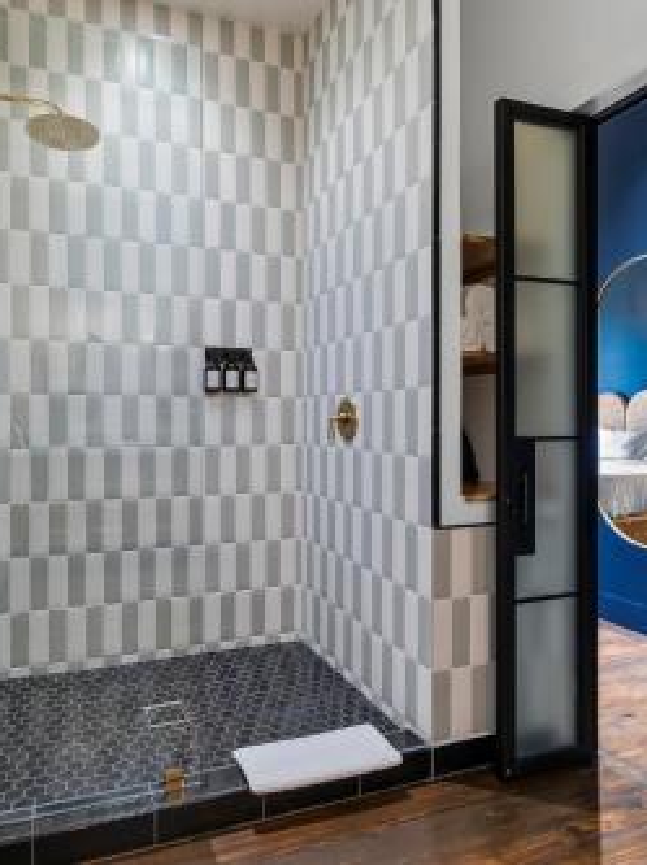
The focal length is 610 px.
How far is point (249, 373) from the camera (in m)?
2.724
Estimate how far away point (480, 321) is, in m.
2.023
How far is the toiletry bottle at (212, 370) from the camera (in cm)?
267.2
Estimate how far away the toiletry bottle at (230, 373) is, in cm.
269.3
